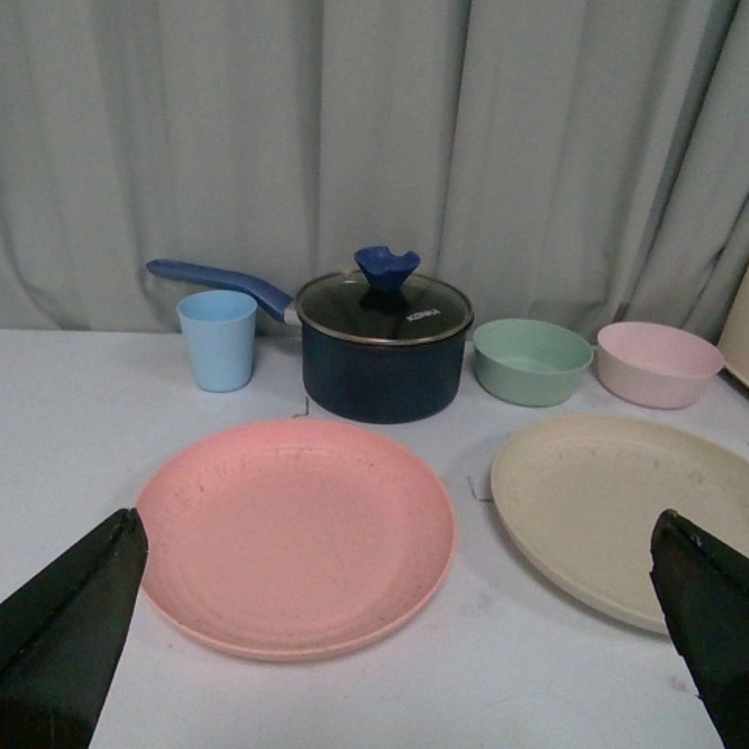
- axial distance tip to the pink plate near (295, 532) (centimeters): 26.7
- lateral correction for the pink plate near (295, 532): left
